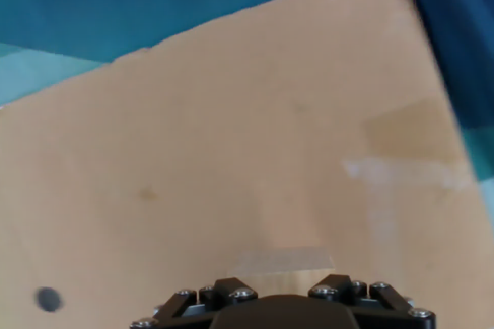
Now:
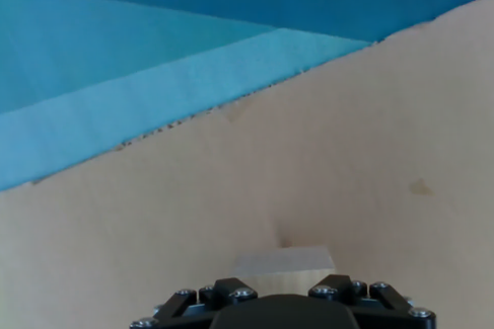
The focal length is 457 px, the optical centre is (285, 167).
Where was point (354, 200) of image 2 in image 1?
[92, 205]
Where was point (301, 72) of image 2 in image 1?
[46, 88]
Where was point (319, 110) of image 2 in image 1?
[58, 123]
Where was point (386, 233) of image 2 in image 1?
[121, 235]
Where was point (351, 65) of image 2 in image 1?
[86, 83]
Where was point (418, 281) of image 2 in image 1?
[150, 280]
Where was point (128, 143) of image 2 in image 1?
out of view
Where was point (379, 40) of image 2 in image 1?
[110, 61]
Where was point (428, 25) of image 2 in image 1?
[151, 50]
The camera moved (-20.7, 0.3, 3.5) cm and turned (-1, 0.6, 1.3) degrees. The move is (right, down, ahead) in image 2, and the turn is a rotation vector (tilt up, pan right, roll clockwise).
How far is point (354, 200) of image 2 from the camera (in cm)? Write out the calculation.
In image 1: (92, 205)
Lens distortion: small
With the camera's turn undone = (92, 205) rotated by (1, -0.6, -1.3) degrees = (87, 202)
Parallax in x = 87 - 354 = -267 px
Pixels from centre = 87 - 285 = -198 px
Depth = (focal length × move right - pixels from centre × move ahead) / parallax = (457 × (-20.7) - (-198) × 3.5) / (-267) = (-9459.9 - (-693)) / (-267) = -8766.9 / (-267) = 32.8 cm
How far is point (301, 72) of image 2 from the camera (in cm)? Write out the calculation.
In image 1: (46, 88)
Lens distortion: small
With the camera's turn undone = (46, 88) rotated by (1, -0.6, -1.3) degrees = (37, 85)
Parallax in x = 37 - 301 = -264 px
Pixels from centre = 37 - 285 = -248 px
Depth = (focal length × move right - pixels from centre × move ahead) / parallax = (457 × (-20.7) - (-248) × 3.5) / (-264) = (-9459.9 - (-868)) / (-264) = -8591.9 / (-264) = 32.5 cm
